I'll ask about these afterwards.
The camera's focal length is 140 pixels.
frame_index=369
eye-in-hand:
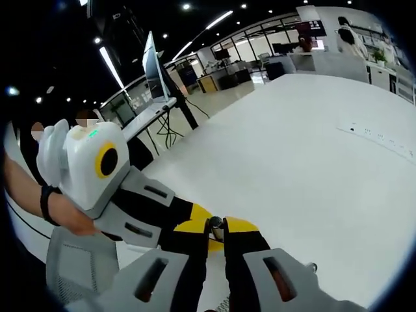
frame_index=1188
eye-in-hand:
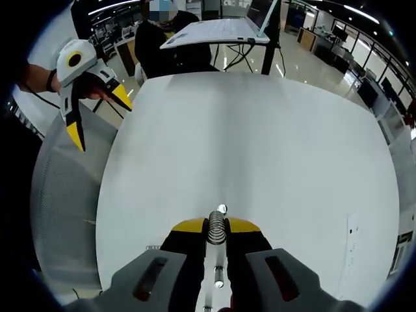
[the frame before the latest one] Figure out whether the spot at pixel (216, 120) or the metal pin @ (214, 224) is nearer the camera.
the metal pin @ (214, 224)
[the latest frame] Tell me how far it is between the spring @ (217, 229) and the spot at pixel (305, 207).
approx. 19.9 cm
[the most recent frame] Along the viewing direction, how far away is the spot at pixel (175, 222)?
approx. 20.5 cm
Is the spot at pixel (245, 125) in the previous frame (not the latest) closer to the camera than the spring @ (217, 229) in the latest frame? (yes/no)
no
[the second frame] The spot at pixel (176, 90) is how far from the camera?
approx. 34.6 cm
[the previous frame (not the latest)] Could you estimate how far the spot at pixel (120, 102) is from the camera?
approx. 451.6 cm
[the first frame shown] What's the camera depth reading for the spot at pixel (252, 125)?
approx. 37.7 cm
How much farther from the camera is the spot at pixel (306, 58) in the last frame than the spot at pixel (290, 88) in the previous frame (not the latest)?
162.3 cm
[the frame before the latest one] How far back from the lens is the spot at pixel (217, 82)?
approx. 428.5 cm
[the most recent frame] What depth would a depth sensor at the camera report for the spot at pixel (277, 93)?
approx. 33.5 cm
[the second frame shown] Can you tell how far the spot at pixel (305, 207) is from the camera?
approx. 20.5 cm
